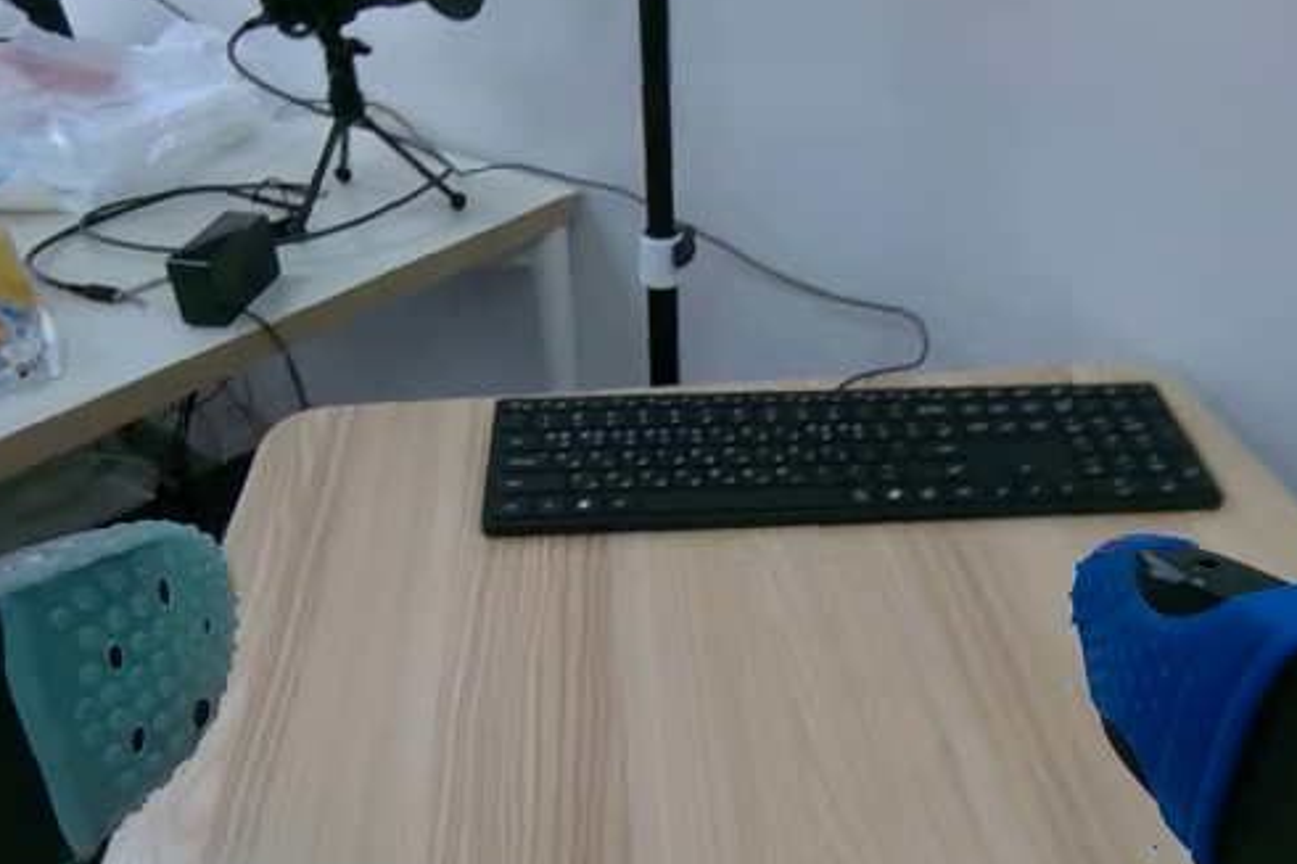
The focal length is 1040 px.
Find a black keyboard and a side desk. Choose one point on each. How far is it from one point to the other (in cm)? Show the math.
Black keyboard: pixel (841, 453), depth: about 59.9 cm
Side desk: pixel (431, 239), depth: about 84.6 cm
Gap in the image plane: about 37.1 cm
Depth gap = 84.6 - 59.9 = 24.7 cm
Distance = sqrt(gap in the image plane^2 + depth gap^2) = sqrt(37.1^2 + 24.7^2) = 44.6 cm
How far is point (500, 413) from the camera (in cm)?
62.0
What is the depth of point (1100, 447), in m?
0.61
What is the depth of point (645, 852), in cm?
40.3
